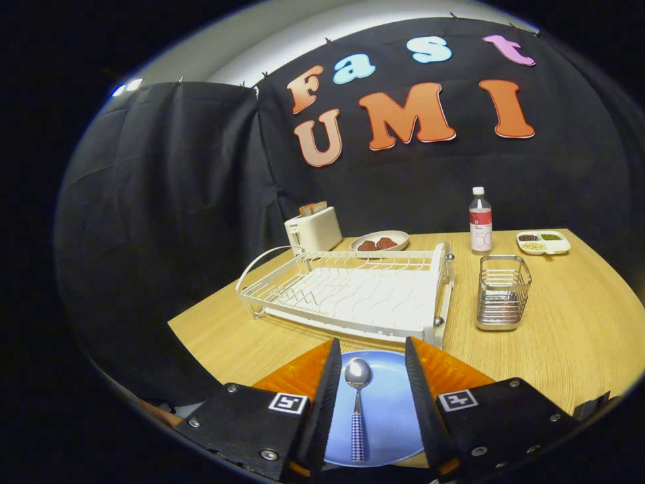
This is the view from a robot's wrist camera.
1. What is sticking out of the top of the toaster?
Slices of bread
2. Is the blue plate at <390, 403> nearer than 40 centimetres to the camera or not?
yep
3. For the spot at <485, 345> and the divided snack tray at <543, 242>, whose distance to the camera is larger?
the divided snack tray at <543, 242>
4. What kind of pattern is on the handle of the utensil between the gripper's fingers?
The handle has a blue and white checkered pattern.
5. Who is nearer to the camera, the metal spoon at <357, 403> or the bottle at <480, 222>?
the metal spoon
6. Camera distance of the white dish rack at <350, 292>?
about 44.2 centimetres
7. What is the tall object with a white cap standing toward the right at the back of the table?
A plastic bottle
